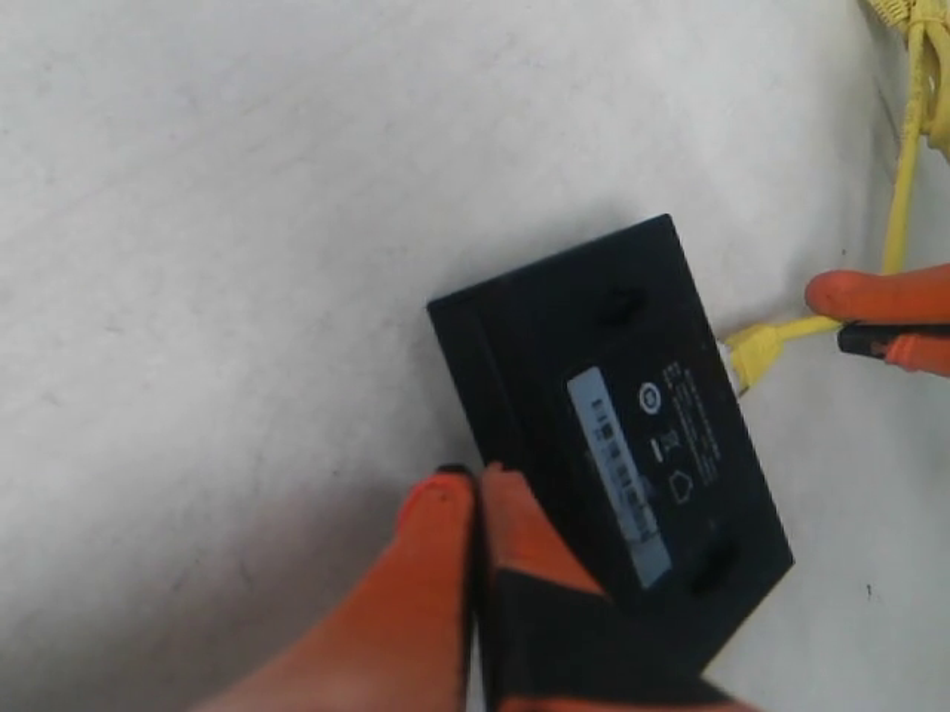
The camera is 11.3 cm above the table.
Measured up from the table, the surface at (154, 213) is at 0.0 cm.
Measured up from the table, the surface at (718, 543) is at 2.4 cm.
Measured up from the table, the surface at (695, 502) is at 2.4 cm.
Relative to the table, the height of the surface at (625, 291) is 2.3 cm.
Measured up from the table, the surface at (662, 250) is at 2.3 cm.
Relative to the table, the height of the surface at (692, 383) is 2.3 cm.
